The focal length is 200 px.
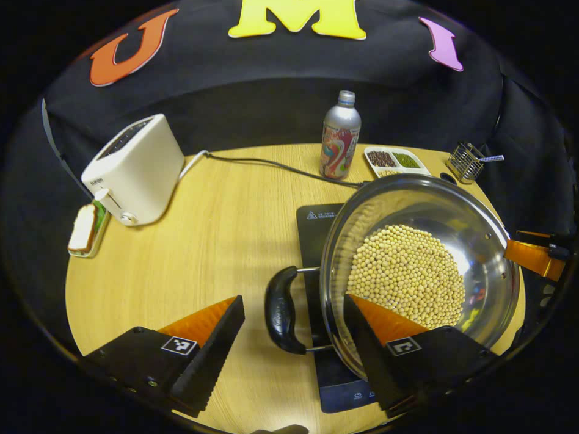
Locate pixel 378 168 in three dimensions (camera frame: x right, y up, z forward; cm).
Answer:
(16.1, 10.1, 31.7)

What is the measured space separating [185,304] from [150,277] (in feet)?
0.230

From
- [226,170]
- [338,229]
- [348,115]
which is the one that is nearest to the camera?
[338,229]

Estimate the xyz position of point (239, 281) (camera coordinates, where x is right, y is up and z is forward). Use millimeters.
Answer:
(-57, -82, 204)

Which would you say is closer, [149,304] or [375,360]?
[375,360]

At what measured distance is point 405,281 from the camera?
0.181 metres

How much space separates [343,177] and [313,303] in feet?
0.734

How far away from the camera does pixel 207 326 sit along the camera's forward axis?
0.304ft

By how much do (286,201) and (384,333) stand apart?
0.226 metres

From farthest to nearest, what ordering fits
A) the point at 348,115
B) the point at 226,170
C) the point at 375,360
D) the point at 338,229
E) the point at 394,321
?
the point at 226,170, the point at 348,115, the point at 338,229, the point at 394,321, the point at 375,360

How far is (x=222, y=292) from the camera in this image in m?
0.194

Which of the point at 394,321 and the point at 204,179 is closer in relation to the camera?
the point at 394,321

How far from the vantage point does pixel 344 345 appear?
10.0cm

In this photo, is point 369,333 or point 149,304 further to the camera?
point 149,304

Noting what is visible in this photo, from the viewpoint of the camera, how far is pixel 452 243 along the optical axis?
197 millimetres

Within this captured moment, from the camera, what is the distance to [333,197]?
283 millimetres

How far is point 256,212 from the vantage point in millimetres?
265

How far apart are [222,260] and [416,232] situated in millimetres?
247

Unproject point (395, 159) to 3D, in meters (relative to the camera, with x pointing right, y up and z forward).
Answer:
(0.214, 0.135, 0.341)

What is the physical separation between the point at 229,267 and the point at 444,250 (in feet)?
0.911

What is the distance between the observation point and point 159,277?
20.0 centimetres

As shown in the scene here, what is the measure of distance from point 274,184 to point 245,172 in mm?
64

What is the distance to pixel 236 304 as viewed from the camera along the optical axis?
12.6 cm
